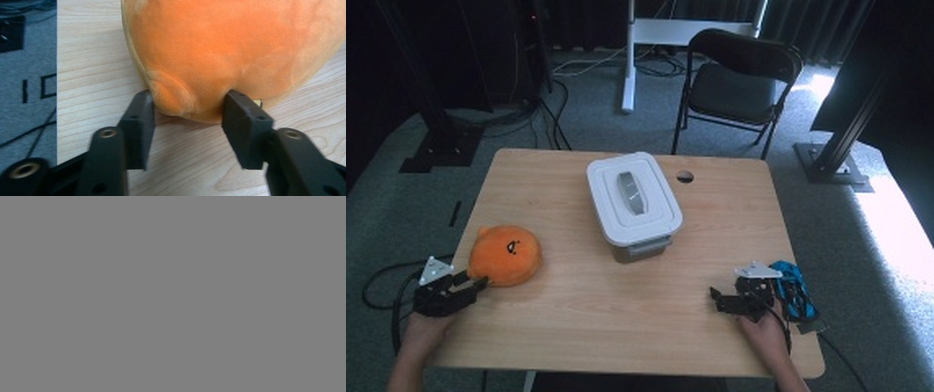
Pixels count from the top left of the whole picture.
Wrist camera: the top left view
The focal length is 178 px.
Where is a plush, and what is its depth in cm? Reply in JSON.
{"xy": [228, 53], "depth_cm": 9.2}
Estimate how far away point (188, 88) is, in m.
0.087
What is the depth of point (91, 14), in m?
0.211
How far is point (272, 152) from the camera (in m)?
0.068
